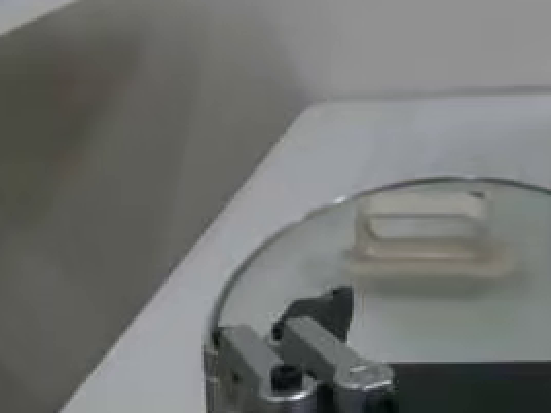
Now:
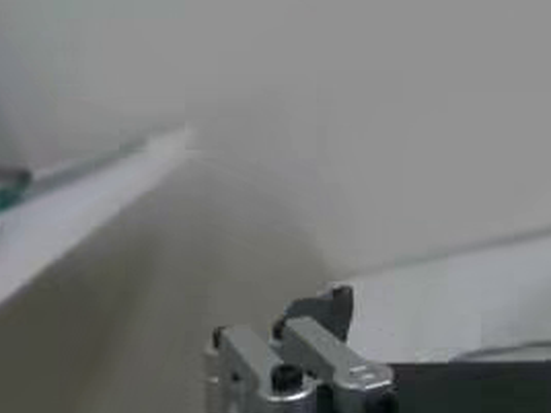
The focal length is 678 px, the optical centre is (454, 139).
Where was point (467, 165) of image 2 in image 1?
[454, 13]
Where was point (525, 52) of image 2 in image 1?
out of view
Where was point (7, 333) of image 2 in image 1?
out of view
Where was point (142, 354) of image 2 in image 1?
[115, 142]
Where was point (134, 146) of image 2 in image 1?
out of view
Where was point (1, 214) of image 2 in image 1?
out of view
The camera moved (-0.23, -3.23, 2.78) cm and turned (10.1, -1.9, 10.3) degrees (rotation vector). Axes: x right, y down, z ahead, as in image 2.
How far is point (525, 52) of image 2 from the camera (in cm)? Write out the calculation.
In image 1: out of view, so can't triangulate
Depth ≈ 65.5 cm
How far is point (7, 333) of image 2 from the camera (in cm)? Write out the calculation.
In image 1: out of view, so can't triangulate
Depth ≈ 81.2 cm
